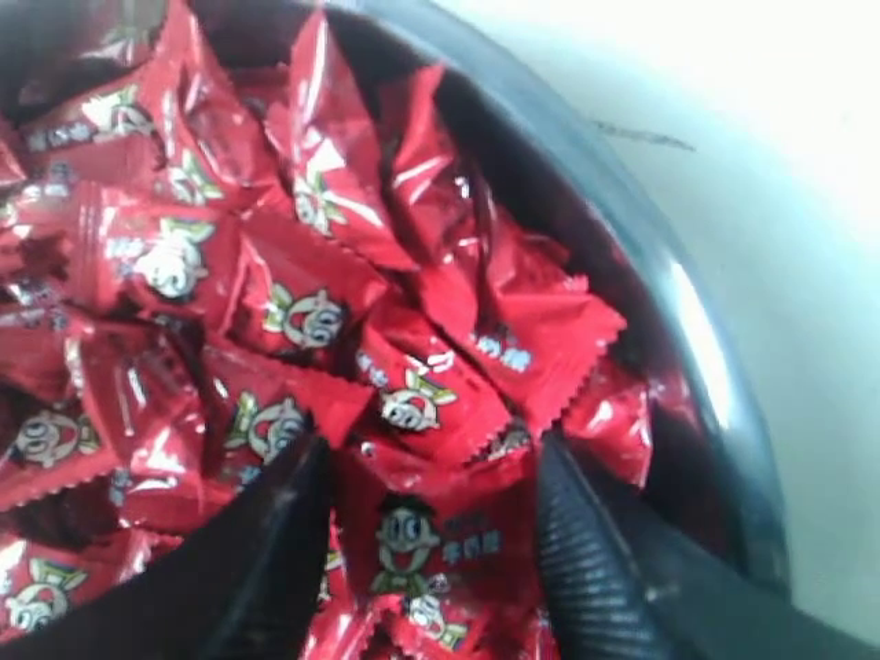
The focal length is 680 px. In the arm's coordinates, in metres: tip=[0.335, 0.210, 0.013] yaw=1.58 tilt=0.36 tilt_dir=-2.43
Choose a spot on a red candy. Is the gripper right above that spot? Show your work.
Red candy: pixel (607, 422)
Spot straight below the gripper: (439, 474)
Offset right in the picture ~ 0.030 m
Offset up in the picture ~ 0.011 m
Picture right, in the arm's axes = (cos(yaw), sin(yaw)) = (cos(1.58), sin(1.58)) = (-0.009, 1.000)
Picture up, in the arm's axes = (-sin(yaw), cos(yaw)) = (-1.000, -0.009)
Move = offset right * picture right + offset up * picture up = 0.030 * (-0.009, 1.000) + 0.011 * (-1.000, -0.009) = (-0.011, 0.030) m
New position = tip + move = (0.335, 0.210) + (-0.011, 0.030) = (0.324, 0.240) m
Distance to move = sqrt((-0.011)**2 + 0.030**2) = 0.032 m
Lined up (within 0.02 m)? 0.032 >= 0.02, so no
